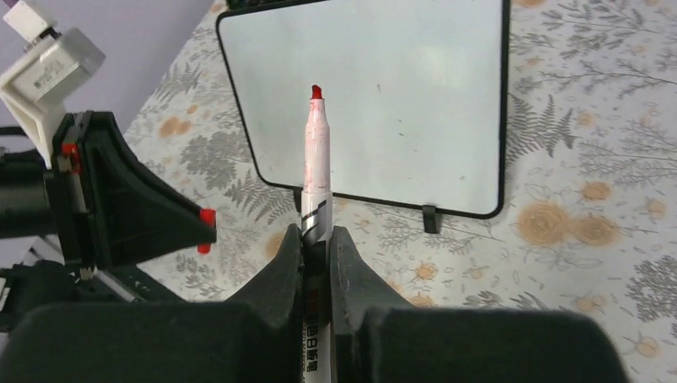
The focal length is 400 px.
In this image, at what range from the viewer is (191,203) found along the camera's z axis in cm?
31.5

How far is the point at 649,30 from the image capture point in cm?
41.9

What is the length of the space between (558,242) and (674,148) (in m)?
0.13

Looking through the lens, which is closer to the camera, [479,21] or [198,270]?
[479,21]

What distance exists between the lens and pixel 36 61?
204mm

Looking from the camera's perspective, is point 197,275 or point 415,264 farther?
point 197,275

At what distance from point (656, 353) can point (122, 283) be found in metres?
0.62

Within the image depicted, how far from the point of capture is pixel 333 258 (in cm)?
10.9

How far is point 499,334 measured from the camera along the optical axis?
1.31 inches

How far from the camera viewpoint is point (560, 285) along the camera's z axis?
1.155 ft

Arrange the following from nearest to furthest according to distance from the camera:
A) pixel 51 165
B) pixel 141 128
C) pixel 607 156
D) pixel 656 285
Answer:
1. pixel 51 165
2. pixel 656 285
3. pixel 607 156
4. pixel 141 128

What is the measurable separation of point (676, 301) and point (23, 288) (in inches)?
24.77

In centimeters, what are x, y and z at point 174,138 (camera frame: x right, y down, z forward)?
(-28.5, -9.3, 67.7)

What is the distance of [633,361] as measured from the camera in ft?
1.02

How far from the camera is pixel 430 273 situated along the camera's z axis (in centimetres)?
40.2

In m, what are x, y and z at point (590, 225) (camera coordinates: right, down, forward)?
(0.225, 0.030, 0.362)

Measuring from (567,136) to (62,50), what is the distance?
0.43 metres

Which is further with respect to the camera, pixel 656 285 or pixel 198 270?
pixel 198 270

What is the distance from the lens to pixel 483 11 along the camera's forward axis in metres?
0.29

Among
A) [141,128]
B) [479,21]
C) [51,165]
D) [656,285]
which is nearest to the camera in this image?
[51,165]

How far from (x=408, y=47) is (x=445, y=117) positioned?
0.219 feet

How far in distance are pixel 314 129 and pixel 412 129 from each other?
25.9 cm

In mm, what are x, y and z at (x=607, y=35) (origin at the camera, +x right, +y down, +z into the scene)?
(292, -170, 436)
